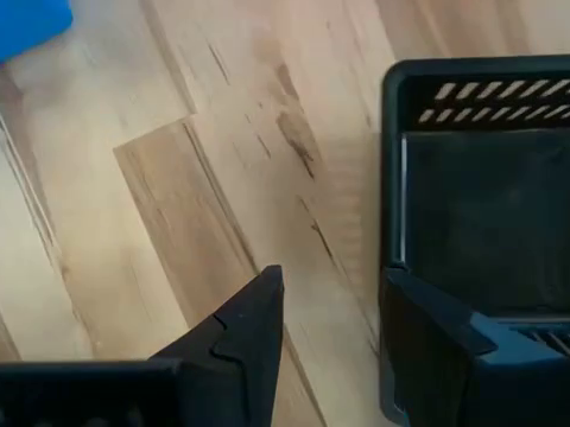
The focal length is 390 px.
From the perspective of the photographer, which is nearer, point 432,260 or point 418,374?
point 418,374

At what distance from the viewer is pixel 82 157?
0.570ft

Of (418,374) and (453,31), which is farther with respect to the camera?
(453,31)

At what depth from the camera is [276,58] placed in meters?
0.162

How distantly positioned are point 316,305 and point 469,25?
13.4 cm

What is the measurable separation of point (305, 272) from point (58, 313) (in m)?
0.117

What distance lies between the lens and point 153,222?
0.569 feet

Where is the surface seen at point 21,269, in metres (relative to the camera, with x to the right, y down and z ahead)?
(-0.122, 0.026, 0.181)

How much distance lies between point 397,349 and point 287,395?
0.104m

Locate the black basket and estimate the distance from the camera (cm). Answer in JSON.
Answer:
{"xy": [526, 190], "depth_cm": 15.8}

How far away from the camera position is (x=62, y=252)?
17.8cm

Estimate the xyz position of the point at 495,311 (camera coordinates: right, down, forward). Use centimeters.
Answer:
(9.1, 4.2, 16.3)

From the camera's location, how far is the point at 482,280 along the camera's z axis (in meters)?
0.163

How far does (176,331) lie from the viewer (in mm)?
177

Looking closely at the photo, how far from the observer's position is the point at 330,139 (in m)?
0.163

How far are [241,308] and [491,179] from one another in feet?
0.428

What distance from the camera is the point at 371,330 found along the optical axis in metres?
0.169
